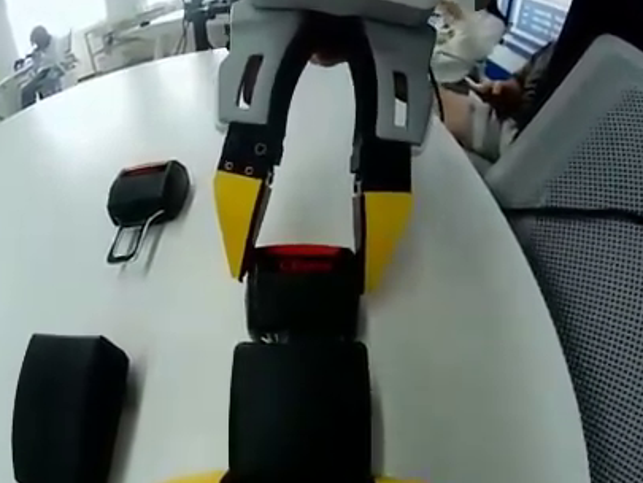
distance the spot at pixel (473, 439) and the spot at pixel (189, 369)
[inches]
=> 5.2 inches
What's the depth of the spot at pixel (257, 64) in this frame? [inches]
=> 5.7 inches
Is the separation between the spot at pixel (254, 239) and the camera under 4 inches?
=> No
Estimate depth: the spot at pixel (189, 369). [inches]
=> 5.2 inches
Calculate the distance from the spot at pixel (227, 139) to the spot at pixel (257, 64). [inches]
=> 1.6 inches
Given the spot at pixel (23, 169) and the spot at pixel (473, 439), return the one closer to the camera.
=> The spot at pixel (473, 439)
